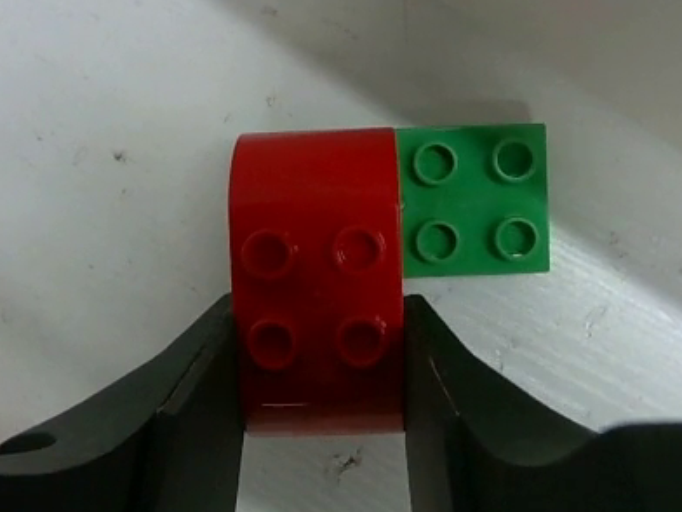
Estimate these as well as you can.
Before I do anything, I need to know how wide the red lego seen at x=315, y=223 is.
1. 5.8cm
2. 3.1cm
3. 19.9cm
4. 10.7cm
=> 2.
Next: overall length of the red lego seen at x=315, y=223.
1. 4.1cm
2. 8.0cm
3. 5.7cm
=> 3.
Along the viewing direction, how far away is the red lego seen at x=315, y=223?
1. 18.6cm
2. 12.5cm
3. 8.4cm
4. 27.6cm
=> 2.
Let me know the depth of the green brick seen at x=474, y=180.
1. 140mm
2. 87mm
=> 1.
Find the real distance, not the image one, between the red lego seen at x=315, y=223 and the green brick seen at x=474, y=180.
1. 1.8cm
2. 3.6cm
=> 2.
